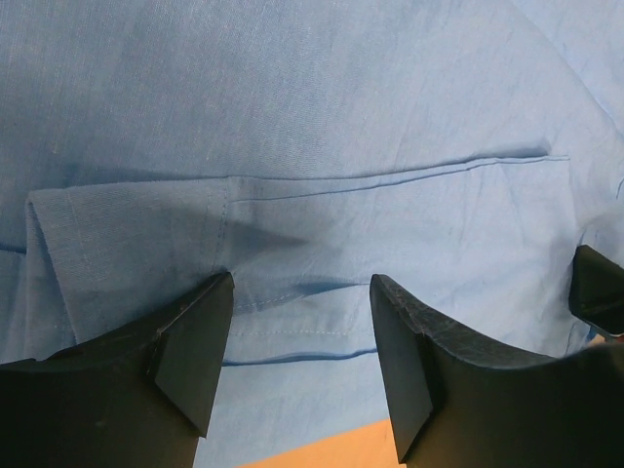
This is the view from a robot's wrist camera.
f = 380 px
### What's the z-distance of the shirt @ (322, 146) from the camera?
5.8 in

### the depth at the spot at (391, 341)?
4.3 in

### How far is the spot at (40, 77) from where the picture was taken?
3.6 in

